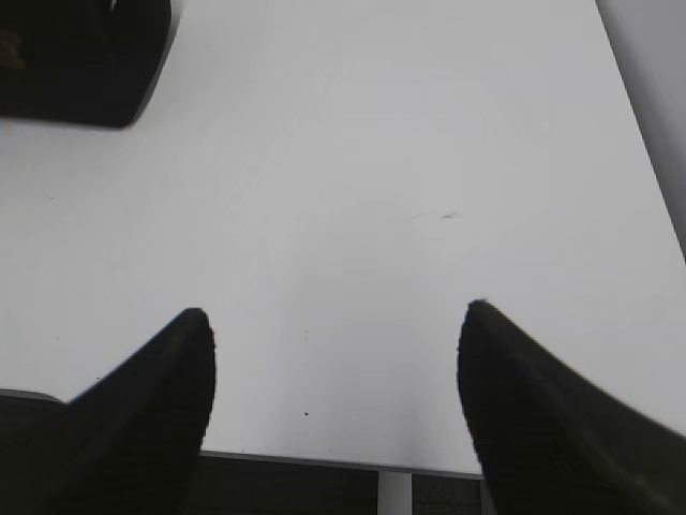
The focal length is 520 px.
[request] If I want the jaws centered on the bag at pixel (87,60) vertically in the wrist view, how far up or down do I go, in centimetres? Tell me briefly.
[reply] Approximately 2.9cm up.
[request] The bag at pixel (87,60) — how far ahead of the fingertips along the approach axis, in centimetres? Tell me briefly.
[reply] Close to 33.2cm.
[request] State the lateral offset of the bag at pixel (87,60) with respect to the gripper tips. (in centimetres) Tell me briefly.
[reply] It's 18.7cm left.
